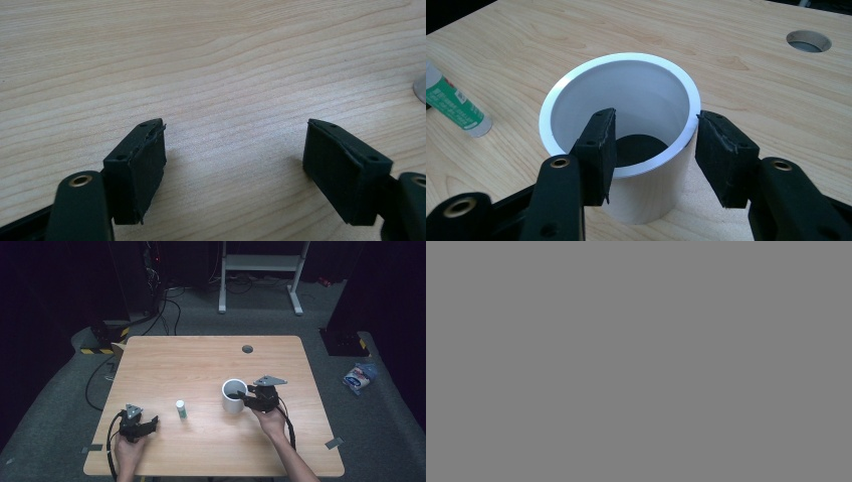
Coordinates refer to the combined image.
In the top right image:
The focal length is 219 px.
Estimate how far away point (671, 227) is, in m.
0.164
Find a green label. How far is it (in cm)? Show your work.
Pixel: (456, 103)
Edge pixels: (445, 114), (462, 95)
Apparent size = sqrt((462 - 445)^2 + (114 - 95)^2) = 25 px
Real size ≈ 2.3 cm
Distance = focal length * real size / apparent size = 219 * 2.3 / 25 = 20.1 cm
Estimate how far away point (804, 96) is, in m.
0.226
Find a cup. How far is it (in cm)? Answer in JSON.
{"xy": [627, 90], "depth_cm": 16.7}
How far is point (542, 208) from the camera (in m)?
0.053
